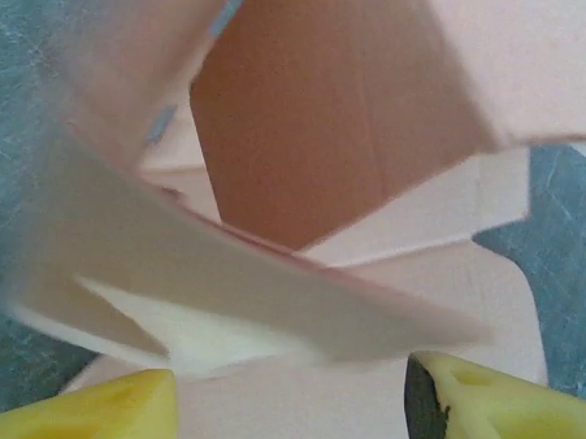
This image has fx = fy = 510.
[INFO] sensor-to-spot at pixel (1, 5) distance: 13 centimeters
[INFO] measured depth of the spot at pixel (519, 260): 24 centimeters
[INFO] the spot at pixel (8, 139) camera range: 13 centimeters
[INFO] estimated depth of the spot at pixel (94, 374): 14 centimeters
[INFO] the spot at pixel (66, 30) depth (from camera): 14 centimeters
[INFO] the spot at pixel (500, 338) distance from viewpoint: 23 centimeters
[INFO] point-to-point distance the spot at pixel (64, 91)–the spot at pixel (519, 260): 21 centimeters
